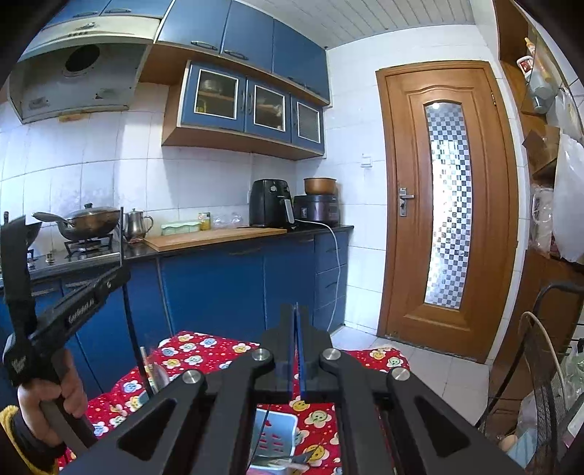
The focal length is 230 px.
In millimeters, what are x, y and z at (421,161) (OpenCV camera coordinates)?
(785, -565, 1125)

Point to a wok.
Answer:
(91,218)

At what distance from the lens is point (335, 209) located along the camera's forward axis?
4.842 feet

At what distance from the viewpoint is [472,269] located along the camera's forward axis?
3.283 feet

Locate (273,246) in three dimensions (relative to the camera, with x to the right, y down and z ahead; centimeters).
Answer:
(-9.0, -3.6, 105.4)

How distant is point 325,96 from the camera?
4.516ft

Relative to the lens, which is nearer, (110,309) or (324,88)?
(110,309)

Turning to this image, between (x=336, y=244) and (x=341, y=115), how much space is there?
97.8cm

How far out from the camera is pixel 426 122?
1029 mm

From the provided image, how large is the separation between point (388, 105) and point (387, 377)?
1.630 m

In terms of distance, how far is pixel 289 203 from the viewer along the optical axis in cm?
125.0

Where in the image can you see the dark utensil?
(136, 342)

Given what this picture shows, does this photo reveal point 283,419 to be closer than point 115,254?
Yes

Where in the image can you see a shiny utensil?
(157, 375)

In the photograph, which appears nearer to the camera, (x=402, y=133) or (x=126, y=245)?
(x=126, y=245)

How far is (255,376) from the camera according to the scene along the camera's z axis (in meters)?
0.069

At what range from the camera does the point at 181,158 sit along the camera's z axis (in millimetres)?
1109

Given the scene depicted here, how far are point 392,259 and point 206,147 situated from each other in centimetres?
138.7

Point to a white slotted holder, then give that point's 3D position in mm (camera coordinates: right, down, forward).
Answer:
(278, 430), at (-17, 210, 205)

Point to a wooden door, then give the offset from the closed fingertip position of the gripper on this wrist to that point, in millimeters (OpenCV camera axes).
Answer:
[445,204], offset (903, -327, 947)

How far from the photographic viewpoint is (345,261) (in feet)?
5.119

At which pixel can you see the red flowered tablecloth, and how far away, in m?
(204, 348), 0.478 m

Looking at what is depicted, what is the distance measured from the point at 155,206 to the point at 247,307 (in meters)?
0.749
